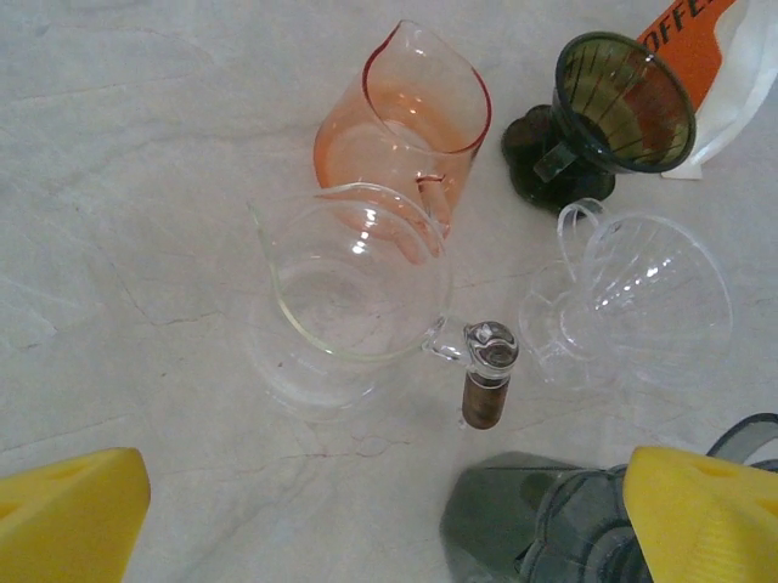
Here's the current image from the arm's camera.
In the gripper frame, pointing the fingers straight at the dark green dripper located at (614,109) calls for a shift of 17.0 cm right and 4.1 cm up.
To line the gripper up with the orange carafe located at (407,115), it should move 1.8 cm right and 3.8 cm up.
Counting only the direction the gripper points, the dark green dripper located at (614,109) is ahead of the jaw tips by 30.2 cm.
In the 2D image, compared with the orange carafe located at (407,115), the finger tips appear lower.
